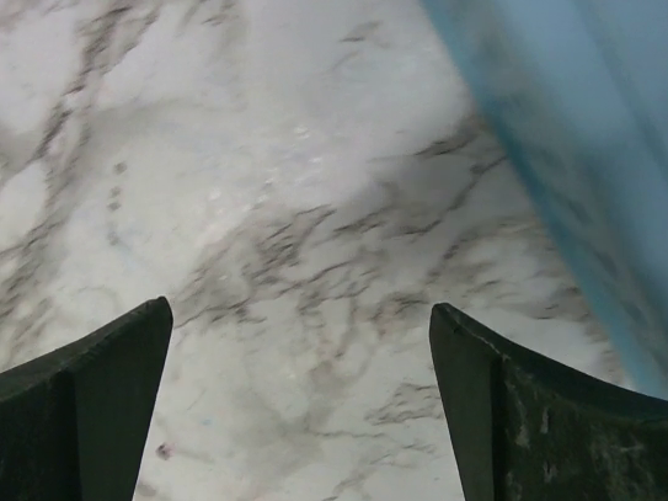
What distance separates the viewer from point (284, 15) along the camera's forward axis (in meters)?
0.18

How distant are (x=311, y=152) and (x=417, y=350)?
9.5 centimetres

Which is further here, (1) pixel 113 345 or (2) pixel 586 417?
(1) pixel 113 345

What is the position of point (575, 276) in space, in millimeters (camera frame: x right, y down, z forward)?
(91, 10, 184)

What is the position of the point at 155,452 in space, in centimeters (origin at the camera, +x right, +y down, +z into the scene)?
(-9.9, 11.3, 26.3)

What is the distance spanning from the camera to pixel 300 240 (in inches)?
8.14

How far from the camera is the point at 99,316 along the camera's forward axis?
24.6 cm

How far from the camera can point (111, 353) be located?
0.351ft

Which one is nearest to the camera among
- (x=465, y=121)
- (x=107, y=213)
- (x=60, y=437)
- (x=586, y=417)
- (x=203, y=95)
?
(x=586, y=417)

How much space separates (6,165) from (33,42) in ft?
0.21

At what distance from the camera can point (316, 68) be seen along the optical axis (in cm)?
18.5

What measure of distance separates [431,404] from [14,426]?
0.17 meters

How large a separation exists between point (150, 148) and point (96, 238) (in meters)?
0.06

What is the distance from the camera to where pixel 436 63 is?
6.89 inches

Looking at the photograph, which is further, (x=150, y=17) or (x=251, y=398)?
(x=251, y=398)

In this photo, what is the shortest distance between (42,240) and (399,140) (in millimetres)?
187

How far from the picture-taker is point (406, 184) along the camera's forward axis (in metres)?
0.19

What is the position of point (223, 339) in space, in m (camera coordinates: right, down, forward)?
(-0.053, 0.043, 0.231)

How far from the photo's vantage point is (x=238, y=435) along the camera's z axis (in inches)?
9.65

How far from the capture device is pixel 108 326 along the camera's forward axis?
12.0 cm

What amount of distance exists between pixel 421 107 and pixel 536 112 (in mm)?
40

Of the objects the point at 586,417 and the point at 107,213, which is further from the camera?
the point at 107,213

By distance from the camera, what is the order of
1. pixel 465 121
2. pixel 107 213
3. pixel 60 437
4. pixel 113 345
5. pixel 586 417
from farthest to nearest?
pixel 107 213 > pixel 465 121 > pixel 113 345 > pixel 60 437 > pixel 586 417
